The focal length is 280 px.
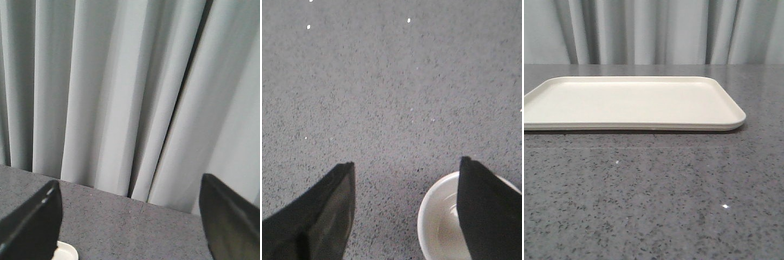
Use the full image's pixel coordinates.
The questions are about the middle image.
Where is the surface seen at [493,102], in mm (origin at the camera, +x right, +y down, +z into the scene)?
(135, -36, 373)

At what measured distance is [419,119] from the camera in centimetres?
38.7

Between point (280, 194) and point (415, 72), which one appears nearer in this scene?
point (280, 194)

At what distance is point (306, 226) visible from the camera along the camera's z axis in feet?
0.24

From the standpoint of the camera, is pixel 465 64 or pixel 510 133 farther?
pixel 465 64

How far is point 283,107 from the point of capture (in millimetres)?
452

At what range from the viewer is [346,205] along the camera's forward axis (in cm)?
10.6

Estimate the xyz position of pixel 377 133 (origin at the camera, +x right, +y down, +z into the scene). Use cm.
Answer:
(-2.1, 0.5, 39.3)

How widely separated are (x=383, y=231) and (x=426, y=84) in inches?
8.16

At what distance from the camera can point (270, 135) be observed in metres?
0.43

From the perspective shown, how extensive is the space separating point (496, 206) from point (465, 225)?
29mm

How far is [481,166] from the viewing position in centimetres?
10.9

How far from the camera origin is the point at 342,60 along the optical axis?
46.9 centimetres

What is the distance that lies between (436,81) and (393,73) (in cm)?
6.9

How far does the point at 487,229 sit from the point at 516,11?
17.21 inches

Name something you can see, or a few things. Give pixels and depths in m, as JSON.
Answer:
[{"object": "mug", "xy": [442, 219], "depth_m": 0.325}]

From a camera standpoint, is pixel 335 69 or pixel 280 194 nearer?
pixel 280 194

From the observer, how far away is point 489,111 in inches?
14.51
